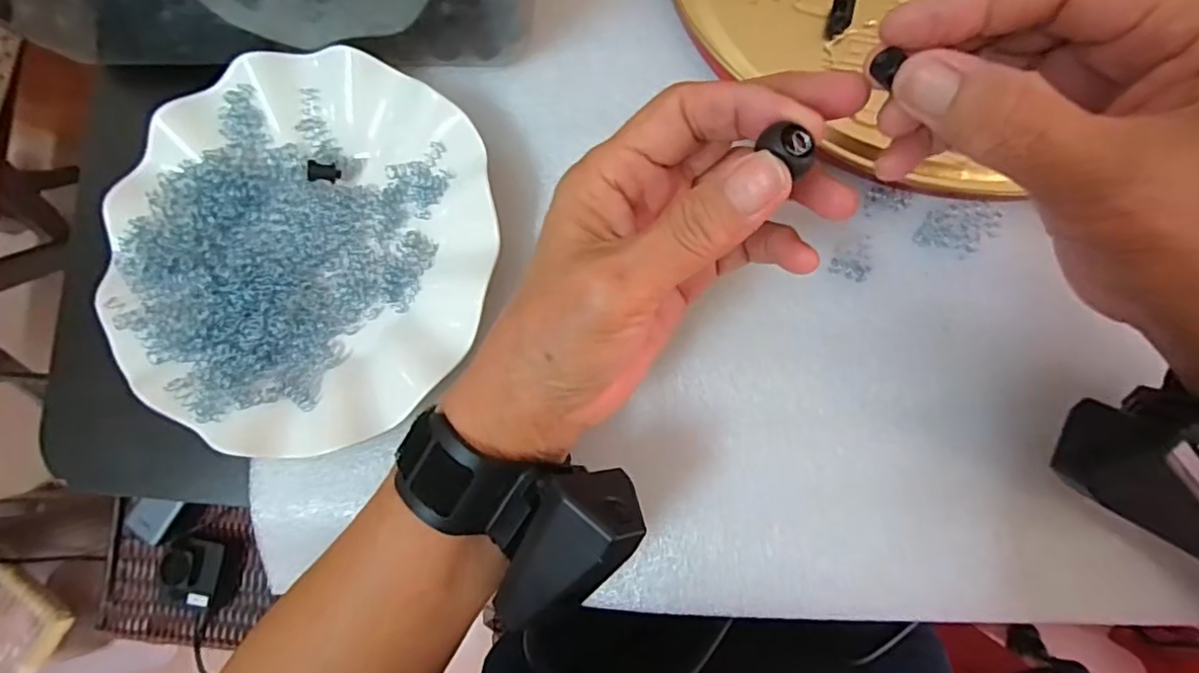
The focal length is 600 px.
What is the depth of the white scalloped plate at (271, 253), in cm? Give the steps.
Endpoints: (289, 52), (289, 459)
Physical size: about 18.9 cm
Size in the image = 459 - 52 = 407 px
Depth = focal length * physical size / size in the image = 600 * 18.9 / 407 = 27.9 cm
